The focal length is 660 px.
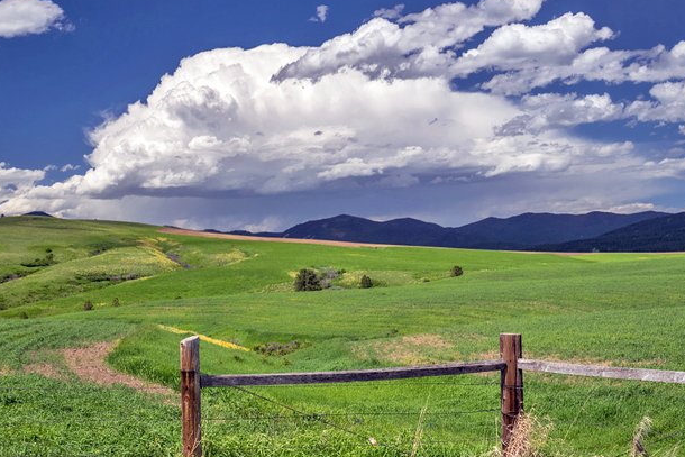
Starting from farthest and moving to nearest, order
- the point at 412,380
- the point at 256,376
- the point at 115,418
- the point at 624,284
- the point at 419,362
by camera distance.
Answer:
the point at 624,284, the point at 419,362, the point at 412,380, the point at 115,418, the point at 256,376

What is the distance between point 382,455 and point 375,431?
9.72ft

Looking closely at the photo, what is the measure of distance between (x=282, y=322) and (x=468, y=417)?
2899 centimetres

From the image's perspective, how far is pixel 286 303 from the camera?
59795 mm

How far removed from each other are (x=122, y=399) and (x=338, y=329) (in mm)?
24380

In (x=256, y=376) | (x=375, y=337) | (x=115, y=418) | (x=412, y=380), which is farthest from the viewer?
(x=375, y=337)

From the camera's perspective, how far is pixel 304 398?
23.0 m

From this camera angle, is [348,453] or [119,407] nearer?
[348,453]

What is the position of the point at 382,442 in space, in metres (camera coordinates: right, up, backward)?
(0.63, -3.41, -10.60)

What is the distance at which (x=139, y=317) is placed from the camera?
176 ft

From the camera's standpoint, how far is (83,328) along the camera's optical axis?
39847 mm

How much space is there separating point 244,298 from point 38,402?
158 ft

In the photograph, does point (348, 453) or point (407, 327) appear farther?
point (407, 327)

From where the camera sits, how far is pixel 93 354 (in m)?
30.9

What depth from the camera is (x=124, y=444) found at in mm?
11020

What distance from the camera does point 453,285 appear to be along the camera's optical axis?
68775mm

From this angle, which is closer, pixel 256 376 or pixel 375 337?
pixel 256 376

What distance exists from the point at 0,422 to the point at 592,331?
26713mm

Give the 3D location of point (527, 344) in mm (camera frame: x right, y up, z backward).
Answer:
(8349, -5233, -30148)

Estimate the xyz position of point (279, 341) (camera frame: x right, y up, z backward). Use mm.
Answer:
(-3950, -7059, -41156)

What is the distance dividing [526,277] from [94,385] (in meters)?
61.1

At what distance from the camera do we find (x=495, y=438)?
51.8ft

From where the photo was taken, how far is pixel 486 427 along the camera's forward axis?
1832 centimetres
